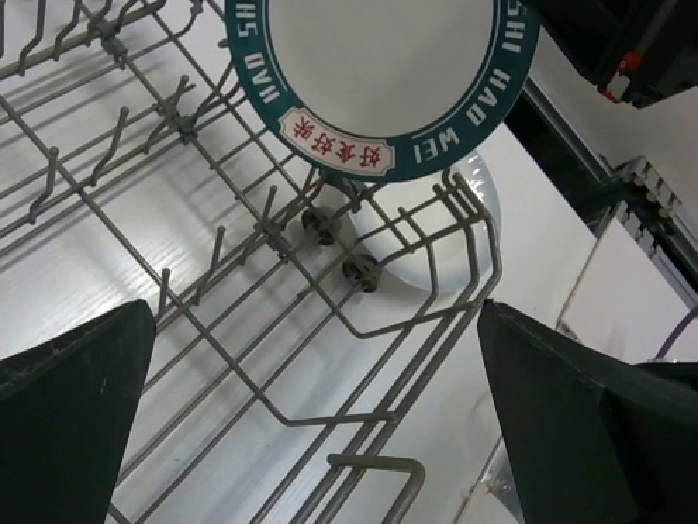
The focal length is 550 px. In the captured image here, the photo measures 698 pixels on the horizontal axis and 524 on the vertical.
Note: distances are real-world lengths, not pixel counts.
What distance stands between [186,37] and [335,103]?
208 mm

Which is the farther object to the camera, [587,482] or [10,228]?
[10,228]

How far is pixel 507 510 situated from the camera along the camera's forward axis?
19.11 inches

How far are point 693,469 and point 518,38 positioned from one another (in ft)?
0.841

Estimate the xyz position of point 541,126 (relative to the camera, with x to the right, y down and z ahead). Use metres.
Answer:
(0.295, -0.209, 0.845)

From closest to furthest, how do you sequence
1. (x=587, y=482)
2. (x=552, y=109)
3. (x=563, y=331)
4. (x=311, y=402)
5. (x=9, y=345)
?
(x=587, y=482) → (x=9, y=345) → (x=311, y=402) → (x=563, y=331) → (x=552, y=109)

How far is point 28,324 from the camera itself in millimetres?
340

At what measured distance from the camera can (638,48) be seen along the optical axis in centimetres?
20.1

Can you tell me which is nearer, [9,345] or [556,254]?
[9,345]

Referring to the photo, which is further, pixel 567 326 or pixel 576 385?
pixel 567 326

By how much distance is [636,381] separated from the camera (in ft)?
0.298

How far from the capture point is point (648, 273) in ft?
2.314

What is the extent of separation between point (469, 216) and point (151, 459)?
0.261m

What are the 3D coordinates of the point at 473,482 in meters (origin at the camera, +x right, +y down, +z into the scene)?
(0.107, 0.189, 0.480)

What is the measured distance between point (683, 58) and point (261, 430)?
33.3cm

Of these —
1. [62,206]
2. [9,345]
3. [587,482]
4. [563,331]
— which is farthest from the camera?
[563,331]

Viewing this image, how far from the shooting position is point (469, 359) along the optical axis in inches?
20.33

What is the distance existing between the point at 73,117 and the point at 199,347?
0.622 feet

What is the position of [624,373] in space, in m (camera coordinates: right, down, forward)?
(0.046, 0.019, 0.094)

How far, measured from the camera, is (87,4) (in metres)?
0.419

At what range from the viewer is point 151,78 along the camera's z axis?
1.411 ft

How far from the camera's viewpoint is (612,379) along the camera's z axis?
0.090 m

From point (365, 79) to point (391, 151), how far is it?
4.4 centimetres
